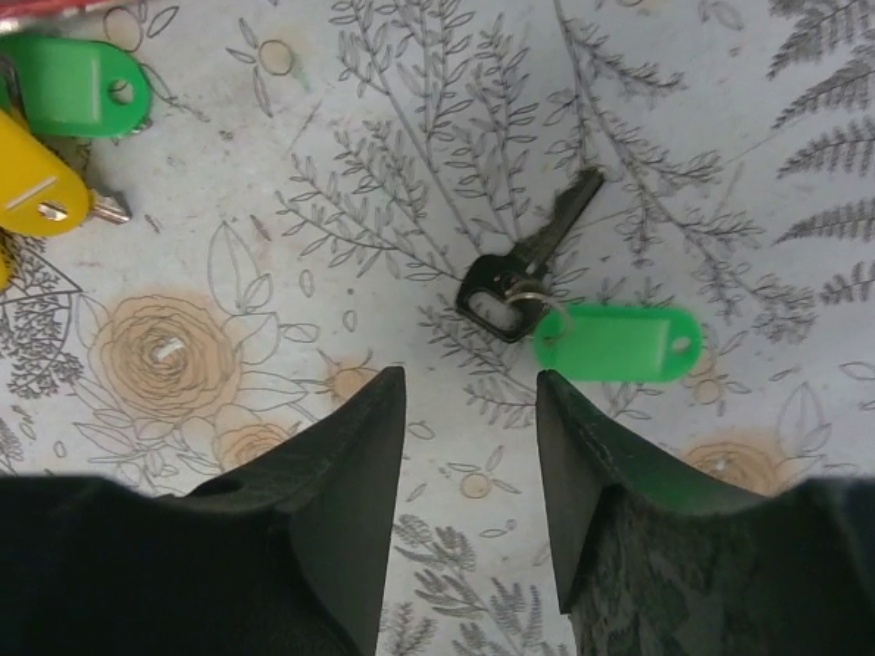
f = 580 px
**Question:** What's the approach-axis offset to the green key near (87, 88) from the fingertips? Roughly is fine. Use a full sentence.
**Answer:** Measured along the approach axis, the fingertips are short of the green key near (87, 88) by 4 cm.

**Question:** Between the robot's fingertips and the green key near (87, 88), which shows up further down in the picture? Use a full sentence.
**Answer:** In the picture, the robot's fingertips appear further down.

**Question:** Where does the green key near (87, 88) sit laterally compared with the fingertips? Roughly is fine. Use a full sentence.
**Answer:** The lateral offset of the green key near (87, 88) from the gripper fingertips is 9 cm left.

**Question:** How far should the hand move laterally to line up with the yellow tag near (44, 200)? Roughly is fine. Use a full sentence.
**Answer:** The side-to-side move that centers the gripper on the yellow tag near (44, 200) is 10 cm left.

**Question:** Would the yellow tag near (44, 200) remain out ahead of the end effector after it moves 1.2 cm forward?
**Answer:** yep

